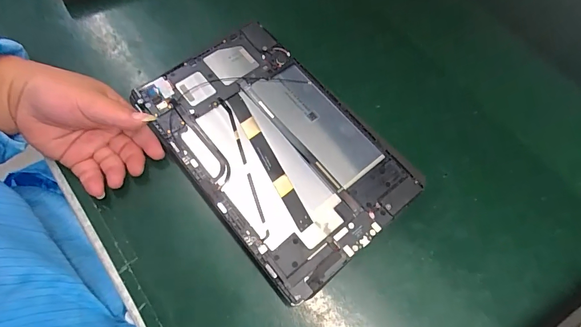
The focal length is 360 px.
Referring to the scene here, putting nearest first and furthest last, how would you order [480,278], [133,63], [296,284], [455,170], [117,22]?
[296,284] → [480,278] → [455,170] → [117,22] → [133,63]

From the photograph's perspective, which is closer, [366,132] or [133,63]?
[366,132]

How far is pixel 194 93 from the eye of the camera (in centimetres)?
33.5

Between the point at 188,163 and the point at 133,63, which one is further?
the point at 133,63

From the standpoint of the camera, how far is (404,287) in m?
0.303

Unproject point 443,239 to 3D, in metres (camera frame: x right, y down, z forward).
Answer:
(0.138, 0.068, 0.320)

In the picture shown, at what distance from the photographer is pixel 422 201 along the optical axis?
33.0cm

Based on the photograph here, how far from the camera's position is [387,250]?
12.31 inches

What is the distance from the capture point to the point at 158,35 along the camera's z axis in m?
0.448

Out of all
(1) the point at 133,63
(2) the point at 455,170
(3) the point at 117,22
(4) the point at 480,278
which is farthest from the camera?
(1) the point at 133,63

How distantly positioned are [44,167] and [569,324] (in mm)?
534

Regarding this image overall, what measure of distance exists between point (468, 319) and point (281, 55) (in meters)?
0.290

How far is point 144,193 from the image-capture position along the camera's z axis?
32.4 cm

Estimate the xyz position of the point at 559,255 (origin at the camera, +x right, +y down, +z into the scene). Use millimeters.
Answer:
(240, 82, 317)

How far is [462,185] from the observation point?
34.1 centimetres

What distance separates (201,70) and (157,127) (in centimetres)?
7.3

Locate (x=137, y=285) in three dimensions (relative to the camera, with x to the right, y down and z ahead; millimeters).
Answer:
(-126, 100, 293)

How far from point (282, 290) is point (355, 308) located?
0.215 ft

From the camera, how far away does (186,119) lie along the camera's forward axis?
0.326 metres

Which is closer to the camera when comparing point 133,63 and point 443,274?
point 443,274

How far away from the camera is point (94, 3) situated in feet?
1.305

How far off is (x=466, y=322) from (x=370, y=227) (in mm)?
111

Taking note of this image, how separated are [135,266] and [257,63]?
0.216m
